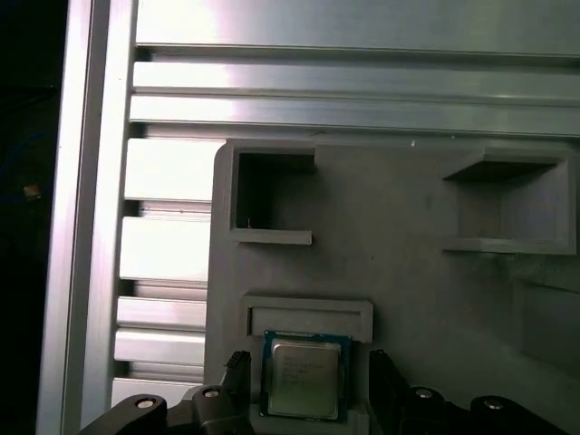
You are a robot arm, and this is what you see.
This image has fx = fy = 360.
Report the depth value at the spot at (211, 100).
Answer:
18.1 cm.
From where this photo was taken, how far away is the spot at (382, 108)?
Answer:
Close to 17.7 cm.
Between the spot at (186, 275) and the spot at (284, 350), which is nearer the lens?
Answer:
The spot at (284, 350), it seems.
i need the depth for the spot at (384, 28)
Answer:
Maybe 17.9 cm.
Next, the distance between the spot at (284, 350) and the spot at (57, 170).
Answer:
Estimated: 14.4 cm.
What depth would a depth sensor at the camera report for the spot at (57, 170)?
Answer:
18.1 cm, roughly.
